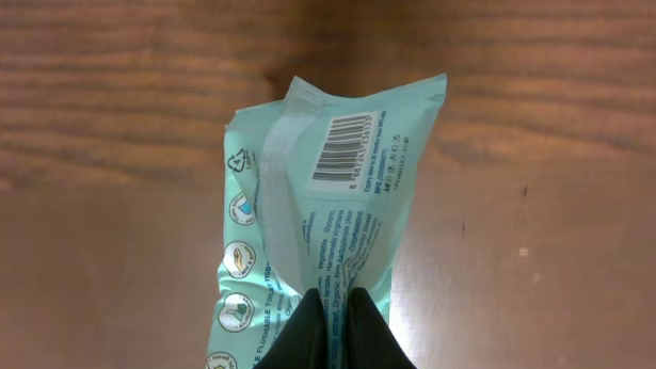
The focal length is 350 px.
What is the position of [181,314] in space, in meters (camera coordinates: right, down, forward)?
(-0.089, 0.079, 0.212)

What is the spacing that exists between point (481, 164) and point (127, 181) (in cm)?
19.7

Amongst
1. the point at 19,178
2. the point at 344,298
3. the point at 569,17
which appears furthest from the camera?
the point at 19,178

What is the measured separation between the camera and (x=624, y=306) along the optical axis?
0.651 feet

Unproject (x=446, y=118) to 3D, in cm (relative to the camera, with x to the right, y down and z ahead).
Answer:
(6.3, -3.5, 18.2)

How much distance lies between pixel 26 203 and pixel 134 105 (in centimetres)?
9.0

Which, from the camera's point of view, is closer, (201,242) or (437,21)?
(437,21)

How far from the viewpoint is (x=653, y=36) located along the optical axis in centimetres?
17.0

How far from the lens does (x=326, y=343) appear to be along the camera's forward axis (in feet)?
0.26

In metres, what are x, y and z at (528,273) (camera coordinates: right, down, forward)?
(0.116, 0.051, 0.197)

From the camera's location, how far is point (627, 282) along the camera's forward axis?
195 mm

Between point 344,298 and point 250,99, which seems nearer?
point 344,298

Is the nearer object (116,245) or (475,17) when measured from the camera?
(475,17)

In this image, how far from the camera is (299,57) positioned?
0.589 feet

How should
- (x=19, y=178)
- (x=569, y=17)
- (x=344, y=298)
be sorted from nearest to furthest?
(x=344, y=298)
(x=569, y=17)
(x=19, y=178)

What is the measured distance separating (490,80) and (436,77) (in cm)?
2.8

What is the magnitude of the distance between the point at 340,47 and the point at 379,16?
24mm

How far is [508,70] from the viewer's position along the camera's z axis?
0.578 feet

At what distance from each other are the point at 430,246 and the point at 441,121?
7.1 cm

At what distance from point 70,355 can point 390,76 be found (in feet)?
0.85

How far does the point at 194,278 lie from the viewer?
8.14 inches

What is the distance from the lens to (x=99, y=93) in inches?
7.39

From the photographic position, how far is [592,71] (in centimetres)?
17.4
